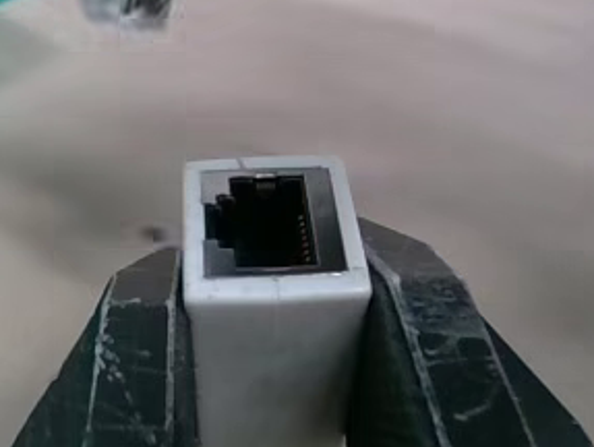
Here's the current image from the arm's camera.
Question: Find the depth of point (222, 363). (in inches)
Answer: 3.2 inches

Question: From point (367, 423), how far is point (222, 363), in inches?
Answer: 0.6 inches

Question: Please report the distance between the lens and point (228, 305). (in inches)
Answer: 3.0 inches

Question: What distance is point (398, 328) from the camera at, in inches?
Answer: 2.9 inches

